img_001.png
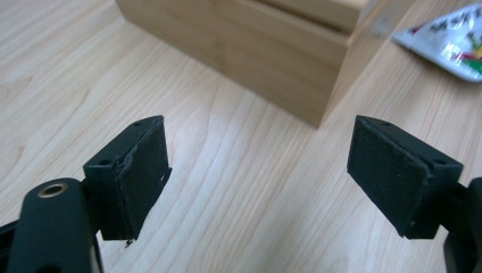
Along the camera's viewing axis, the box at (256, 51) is 6 inches out.
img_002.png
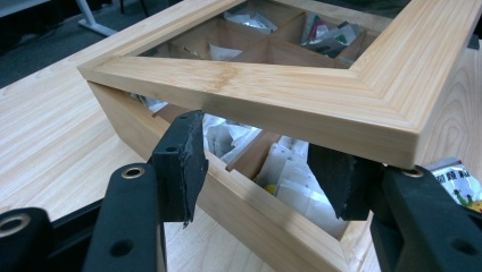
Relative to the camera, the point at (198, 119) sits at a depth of 4 inches.
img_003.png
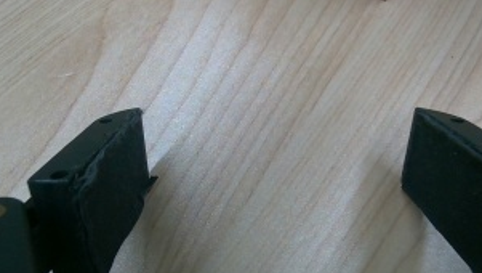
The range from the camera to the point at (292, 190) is 4 inches.
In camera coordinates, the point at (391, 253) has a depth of 4 inches.
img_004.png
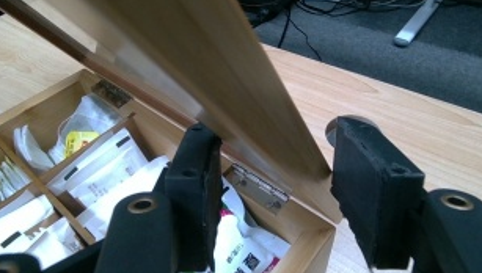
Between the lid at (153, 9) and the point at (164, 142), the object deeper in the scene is the point at (164, 142).
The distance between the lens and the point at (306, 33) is 63 inches.
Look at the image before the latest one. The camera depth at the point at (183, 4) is 5 inches.
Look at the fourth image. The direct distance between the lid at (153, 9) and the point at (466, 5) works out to 83 inches.
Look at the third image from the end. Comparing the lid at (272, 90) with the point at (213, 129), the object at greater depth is the point at (213, 129).
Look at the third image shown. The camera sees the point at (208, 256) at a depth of 4 inches.
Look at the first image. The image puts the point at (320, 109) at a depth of 6 inches.
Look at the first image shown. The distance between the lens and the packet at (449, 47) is 7 inches.
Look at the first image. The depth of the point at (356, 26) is 4 inches.
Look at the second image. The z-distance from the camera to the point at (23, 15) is 65 inches.
